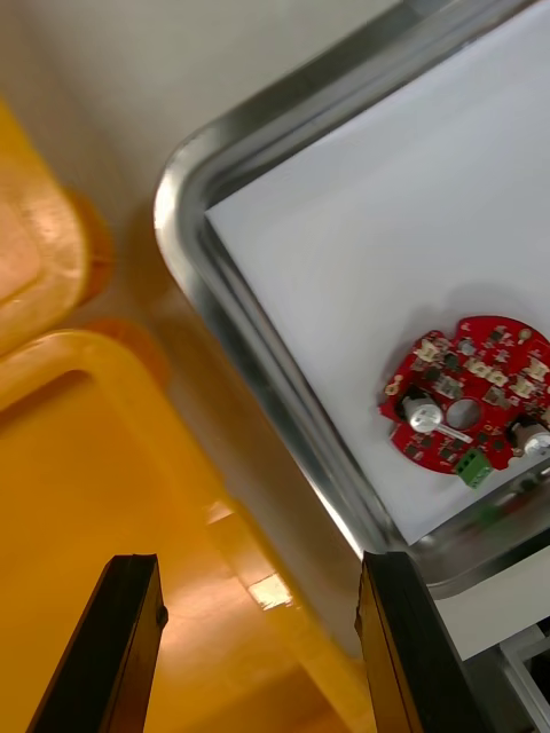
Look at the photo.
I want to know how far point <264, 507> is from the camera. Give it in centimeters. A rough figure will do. From where the picture was taken, point <264, 507> is about 24 cm away.
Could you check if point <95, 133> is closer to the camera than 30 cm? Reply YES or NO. YES.
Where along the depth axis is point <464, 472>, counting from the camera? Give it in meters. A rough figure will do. Point <464, 472> has a depth from the camera of 0.24 m.
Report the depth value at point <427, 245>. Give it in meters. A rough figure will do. Looking through the camera, point <427, 245> is about 0.22 m away.
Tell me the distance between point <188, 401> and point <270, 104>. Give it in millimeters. A straight line from point <188, 401> to point <270, 104> would be 137 mm long.
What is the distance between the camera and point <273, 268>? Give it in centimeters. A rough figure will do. Point <273, 268> is at a depth of 21 cm.
